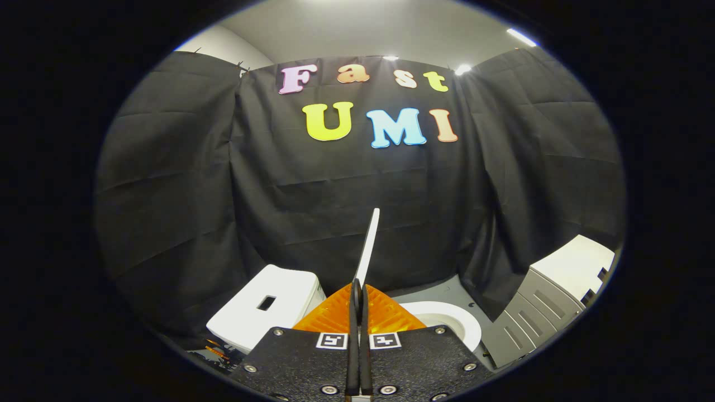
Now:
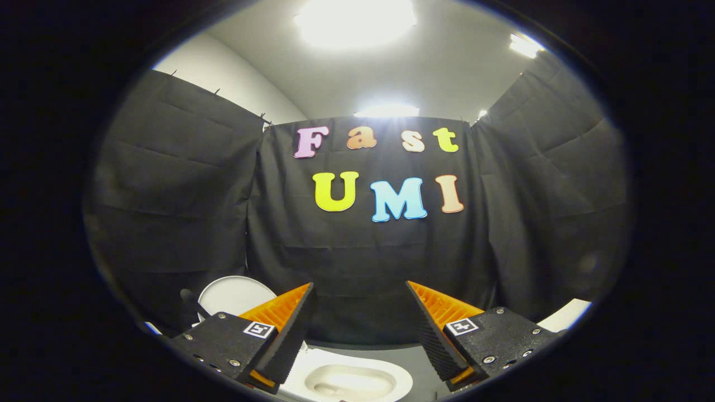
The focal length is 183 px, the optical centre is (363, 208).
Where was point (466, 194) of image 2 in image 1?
[459, 128]
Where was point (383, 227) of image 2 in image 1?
[383, 153]
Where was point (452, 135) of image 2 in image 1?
[442, 78]
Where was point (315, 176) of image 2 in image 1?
[305, 108]
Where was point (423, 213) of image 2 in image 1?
[422, 140]
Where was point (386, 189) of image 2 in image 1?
[383, 117]
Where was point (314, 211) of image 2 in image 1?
[307, 143]
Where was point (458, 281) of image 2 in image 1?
[458, 210]
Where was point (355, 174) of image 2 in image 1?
[349, 104]
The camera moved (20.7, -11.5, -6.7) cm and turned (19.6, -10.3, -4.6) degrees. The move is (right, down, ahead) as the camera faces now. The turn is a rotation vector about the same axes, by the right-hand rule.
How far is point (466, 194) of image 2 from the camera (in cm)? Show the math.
In image 1: (459, 128)
Lens distortion: too large to triangulate
Depth ~ 117.1 cm
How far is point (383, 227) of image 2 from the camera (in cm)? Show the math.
In image 1: (383, 153)
Lens distortion: too large to triangulate
Depth ~ 116.2 cm
